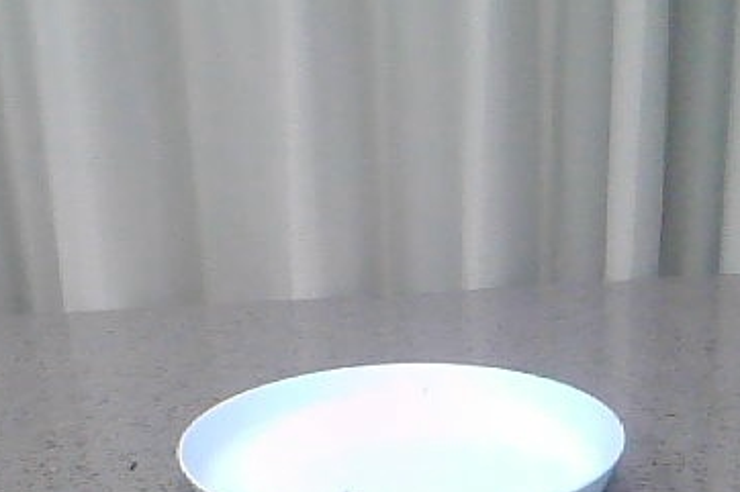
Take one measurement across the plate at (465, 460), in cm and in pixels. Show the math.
Actual size ≈ 17.5 cm
Edge pixels: (180, 463), (616, 463)
Size in the image = 616 - 180 = 436 px
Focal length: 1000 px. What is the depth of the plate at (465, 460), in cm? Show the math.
Depth = focal length * actual size / size in the image = 1000 * 17.5 / 436 = 40.1 cm
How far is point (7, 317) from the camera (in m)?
0.756
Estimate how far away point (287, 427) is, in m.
0.479
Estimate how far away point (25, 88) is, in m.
0.733
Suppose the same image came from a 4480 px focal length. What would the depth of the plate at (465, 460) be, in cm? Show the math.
Depth = focal length * actual size / size in the image = 4480 * 17.5 / 436 = 179.8 cm
